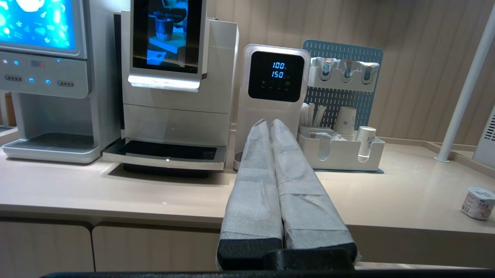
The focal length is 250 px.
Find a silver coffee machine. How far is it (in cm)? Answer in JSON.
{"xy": [179, 44], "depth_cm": 55.8}
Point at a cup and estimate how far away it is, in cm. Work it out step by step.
Position in the image: (366, 132)
Edge pixels: (359, 160), (368, 126)
Span in pixels = √((368 - 359)² + (160 - 126)²) = 35 px
Real span ≈ 11.2 cm
Depth = focal length · real span / span in pixels = 250 · 11.2 / 35 = 80.0 cm
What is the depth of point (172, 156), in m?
0.638
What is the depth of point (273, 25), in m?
1.046
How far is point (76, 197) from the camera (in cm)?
52.5
